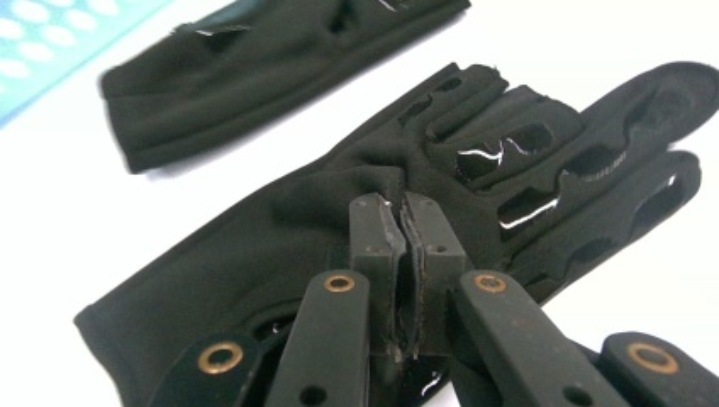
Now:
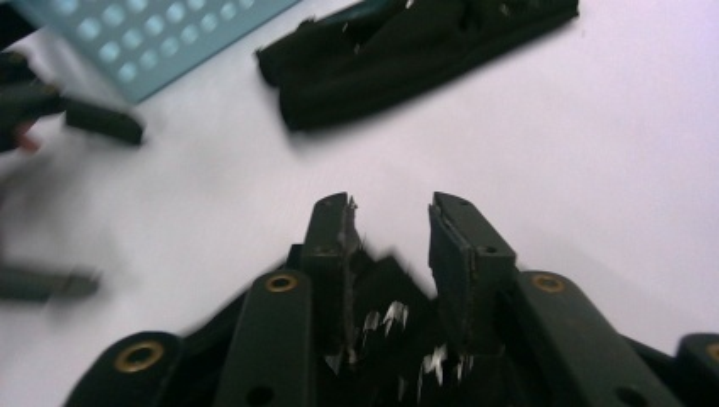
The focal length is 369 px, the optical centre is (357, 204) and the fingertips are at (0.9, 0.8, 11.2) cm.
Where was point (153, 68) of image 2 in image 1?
out of view
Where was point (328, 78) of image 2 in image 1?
[181, 101]
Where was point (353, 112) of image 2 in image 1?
[209, 141]
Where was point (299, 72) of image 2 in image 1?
[150, 94]
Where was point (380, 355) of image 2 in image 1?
out of view
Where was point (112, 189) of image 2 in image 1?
out of view
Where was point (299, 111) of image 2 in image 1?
[146, 144]
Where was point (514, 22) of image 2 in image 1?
[396, 19]
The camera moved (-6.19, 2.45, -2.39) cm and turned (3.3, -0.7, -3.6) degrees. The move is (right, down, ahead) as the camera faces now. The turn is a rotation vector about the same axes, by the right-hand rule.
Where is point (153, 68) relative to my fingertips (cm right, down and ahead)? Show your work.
Match in image 1: out of view, so can't triangulate
Depth ≈ 23.6 cm
Right of the camera ≈ -13.2 cm
Down from the camera ≈ -8.8 cm
Offset = (right, down, depth) - fingertips = (-13.2, -8.8, 23.6) - (0.9, 0.8, 11.2) = (-14.1, -9.6, 12.4) cm
If I closed now, would that point be between the fingertips? no
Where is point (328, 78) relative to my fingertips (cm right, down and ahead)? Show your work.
Match in image 1: (181, 101)
Lens distortion: small
Without the rotation = (181, 101) rotated by (-3.3, 0.7, 3.6) degrees = (195, 114)
Shift in x = 195 - 328 = -133 px
Pixels from centre = 195 - 357 = -162 px
Depth = (focal length * move right - pixels from centre * move ahead) / shift = (369 * (-6.19) - (-162) * (-2.39)) / (-133) = (-2284.11 - 387.18) / (-133) = -2671.29 / (-133) = 20.1 cm
Right of the camera = (x - centre x) * depth / focal length = (328 - 357) * 20.1 / 369 = -1.6 cm
Down from the camera = (y - centre y) * depth / focal length = (78 - 204) * 20.1 / 369 = -6.9 cm
Offset = (right, down, depth) - fingertips = (-1.6, -6.9, 20.1) - (0.9, 0.8, 11.2) = (-2.5, -7.7, 8.9) cm
If I closed now, would that point be between the fingertips? no
